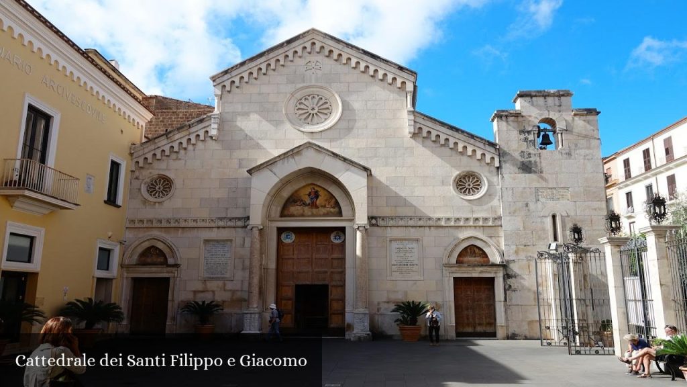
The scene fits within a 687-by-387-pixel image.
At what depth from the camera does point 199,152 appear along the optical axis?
813 inches

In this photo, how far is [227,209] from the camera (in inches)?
787

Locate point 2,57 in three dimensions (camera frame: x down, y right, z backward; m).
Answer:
(-3.82, -9.59, -13.91)

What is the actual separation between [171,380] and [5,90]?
9698 mm

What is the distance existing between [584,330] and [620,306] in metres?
3.15

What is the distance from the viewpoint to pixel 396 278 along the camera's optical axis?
749 inches

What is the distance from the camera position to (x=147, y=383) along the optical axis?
10.1 m

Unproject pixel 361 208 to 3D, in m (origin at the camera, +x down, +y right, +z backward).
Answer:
(0.57, 0.67, -18.75)

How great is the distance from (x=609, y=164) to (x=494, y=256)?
99.2 ft

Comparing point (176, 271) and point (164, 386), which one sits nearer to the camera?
point (164, 386)

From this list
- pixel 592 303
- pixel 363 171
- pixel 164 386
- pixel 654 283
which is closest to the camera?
pixel 164 386

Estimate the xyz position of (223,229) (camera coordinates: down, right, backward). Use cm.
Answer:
(144, -481, -1988)

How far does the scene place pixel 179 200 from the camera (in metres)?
20.3

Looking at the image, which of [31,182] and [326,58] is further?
[326,58]

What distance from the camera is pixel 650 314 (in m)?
13.1

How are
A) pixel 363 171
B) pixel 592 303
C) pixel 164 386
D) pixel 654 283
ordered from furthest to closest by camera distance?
pixel 363 171, pixel 592 303, pixel 654 283, pixel 164 386

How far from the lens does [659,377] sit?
10.9 metres

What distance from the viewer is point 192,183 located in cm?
2038

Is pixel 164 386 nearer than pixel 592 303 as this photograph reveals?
Yes

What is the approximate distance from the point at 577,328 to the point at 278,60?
51.2 ft

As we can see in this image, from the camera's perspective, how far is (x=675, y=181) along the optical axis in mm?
33688

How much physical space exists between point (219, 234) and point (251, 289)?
2.84 metres

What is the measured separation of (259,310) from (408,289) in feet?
18.6
